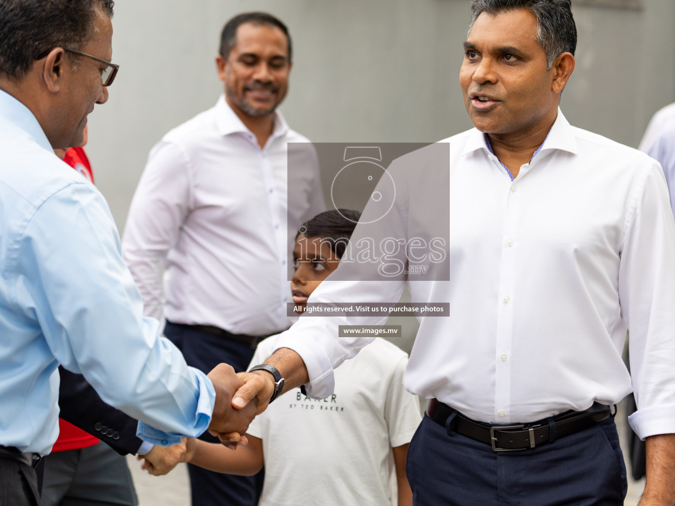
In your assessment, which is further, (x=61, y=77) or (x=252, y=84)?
(x=252, y=84)

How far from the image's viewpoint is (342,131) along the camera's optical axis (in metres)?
8.22

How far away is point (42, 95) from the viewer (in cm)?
224

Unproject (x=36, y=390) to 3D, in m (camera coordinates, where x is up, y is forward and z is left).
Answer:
(-0.31, 2.14, 0.67)

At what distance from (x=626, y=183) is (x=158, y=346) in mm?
1238

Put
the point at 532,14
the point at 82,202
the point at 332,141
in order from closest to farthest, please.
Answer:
the point at 82,202
the point at 532,14
the point at 332,141

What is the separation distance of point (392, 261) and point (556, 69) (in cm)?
70

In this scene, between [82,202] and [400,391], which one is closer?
[82,202]

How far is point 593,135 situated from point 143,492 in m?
3.88

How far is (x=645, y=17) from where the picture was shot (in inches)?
354

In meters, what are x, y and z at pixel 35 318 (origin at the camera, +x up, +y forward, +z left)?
(-0.14, 2.05, 0.64)

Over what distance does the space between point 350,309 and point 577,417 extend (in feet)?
2.28

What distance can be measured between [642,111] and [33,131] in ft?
26.1

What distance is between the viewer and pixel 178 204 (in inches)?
165

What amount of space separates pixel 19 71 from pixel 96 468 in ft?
4.55

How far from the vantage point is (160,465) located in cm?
279

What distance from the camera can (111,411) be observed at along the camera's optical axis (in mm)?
2625

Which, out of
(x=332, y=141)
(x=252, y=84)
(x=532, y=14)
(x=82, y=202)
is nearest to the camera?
(x=82, y=202)

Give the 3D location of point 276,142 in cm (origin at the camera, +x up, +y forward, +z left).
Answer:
(53, 451, 29)

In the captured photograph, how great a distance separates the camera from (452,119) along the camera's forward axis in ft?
28.1

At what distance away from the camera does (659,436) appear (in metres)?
2.34

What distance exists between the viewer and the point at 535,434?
239cm

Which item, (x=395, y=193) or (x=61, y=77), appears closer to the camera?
(x=61, y=77)
